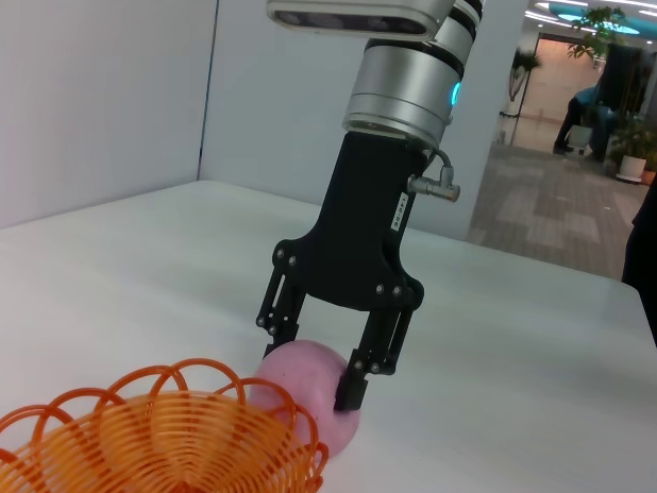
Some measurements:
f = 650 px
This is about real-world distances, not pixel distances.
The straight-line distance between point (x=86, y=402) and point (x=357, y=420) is 14.3 cm.
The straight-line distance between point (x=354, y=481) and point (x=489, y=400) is 13.8 cm.
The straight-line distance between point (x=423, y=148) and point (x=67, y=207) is 44.0 cm.
